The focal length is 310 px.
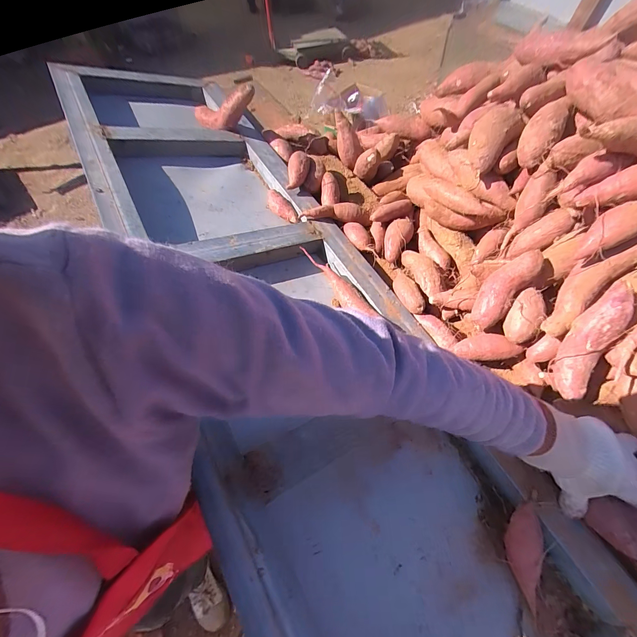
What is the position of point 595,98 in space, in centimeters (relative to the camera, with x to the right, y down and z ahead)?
(37.2, -29.6, 41.1)

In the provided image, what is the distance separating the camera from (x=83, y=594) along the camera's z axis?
184mm

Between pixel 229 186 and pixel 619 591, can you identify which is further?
pixel 229 186

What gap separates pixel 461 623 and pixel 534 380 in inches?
12.95

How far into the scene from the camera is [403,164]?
776 millimetres

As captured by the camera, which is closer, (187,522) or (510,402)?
(510,402)

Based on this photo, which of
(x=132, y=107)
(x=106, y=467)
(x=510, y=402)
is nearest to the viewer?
(x=106, y=467)

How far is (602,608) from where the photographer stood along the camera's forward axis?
344 millimetres

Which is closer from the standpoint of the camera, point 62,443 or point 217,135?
point 62,443

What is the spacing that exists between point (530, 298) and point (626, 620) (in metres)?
0.378

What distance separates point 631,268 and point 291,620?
22.77 inches

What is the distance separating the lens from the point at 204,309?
16.7cm

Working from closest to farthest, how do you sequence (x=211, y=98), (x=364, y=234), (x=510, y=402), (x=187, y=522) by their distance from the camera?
(x=510, y=402) < (x=187, y=522) < (x=364, y=234) < (x=211, y=98)

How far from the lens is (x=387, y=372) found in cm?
23.8

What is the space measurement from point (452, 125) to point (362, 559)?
741 millimetres

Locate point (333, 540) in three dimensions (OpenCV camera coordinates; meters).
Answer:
(0.016, 0.236, 0.324)

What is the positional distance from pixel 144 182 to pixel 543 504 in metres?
0.847

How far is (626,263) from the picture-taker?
411mm

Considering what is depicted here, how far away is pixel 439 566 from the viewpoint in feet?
1.172

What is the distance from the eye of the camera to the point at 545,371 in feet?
1.477

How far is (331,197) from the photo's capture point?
0.674m

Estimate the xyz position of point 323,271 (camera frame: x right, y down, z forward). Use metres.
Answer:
(0.010, -0.085, 0.558)

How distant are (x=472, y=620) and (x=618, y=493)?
20.9 cm
